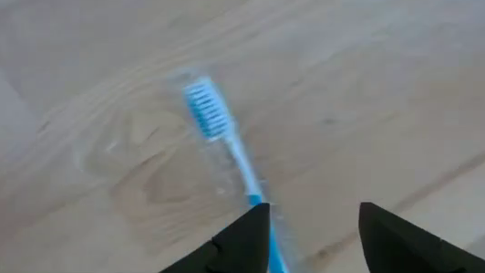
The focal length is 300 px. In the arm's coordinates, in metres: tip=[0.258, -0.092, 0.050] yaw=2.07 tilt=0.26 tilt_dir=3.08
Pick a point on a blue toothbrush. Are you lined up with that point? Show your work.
Blue toothbrush: pixel (209, 110)
Spot straight below the gripper: (290, 182)
Gap right in the image ≈ -0.042 m
Gap up in the image ≈ 0.039 m
Image right, in the arm's axes = (cos(yaw), sin(yaw)) = (cos(2.07), sin(2.07)) = (-0.479, 0.878)
Image up, in the arm's axes = (-sin(yaw), cos(yaw)) = (-0.878, -0.479)
Move = gap right · image right + gap up · image up = -0.042 · (-0.479, 0.878) + 0.039 · (-0.878, -0.479) = (-0.014, -0.056) m
New position = tip + move = (0.258, -0.092) + (-0.014, -0.056) = (0.244, -0.148) m
Length of the move = √((-0.014)² + (-0.056)²) = 0.058 m
Lined up (within 0.02 m)? 0.058 ≥ 0.02, so no
